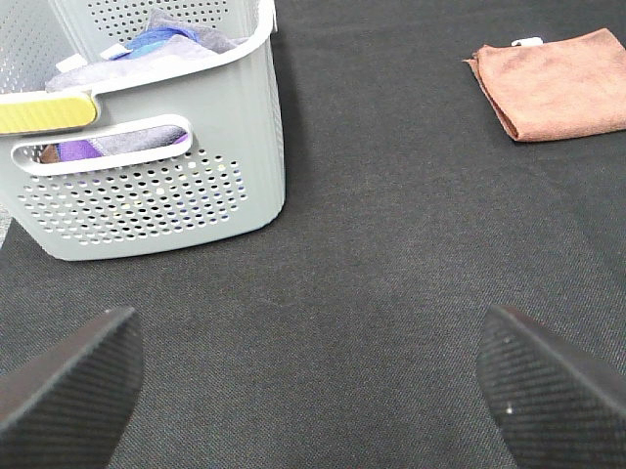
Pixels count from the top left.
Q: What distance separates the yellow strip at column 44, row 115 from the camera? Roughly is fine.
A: 29 cm
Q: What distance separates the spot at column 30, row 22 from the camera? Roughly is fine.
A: 48 cm
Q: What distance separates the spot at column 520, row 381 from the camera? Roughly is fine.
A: 10 cm
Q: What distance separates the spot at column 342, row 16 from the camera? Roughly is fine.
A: 67 cm
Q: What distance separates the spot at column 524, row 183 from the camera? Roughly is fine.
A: 45 cm
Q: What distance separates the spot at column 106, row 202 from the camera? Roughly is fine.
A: 37 cm
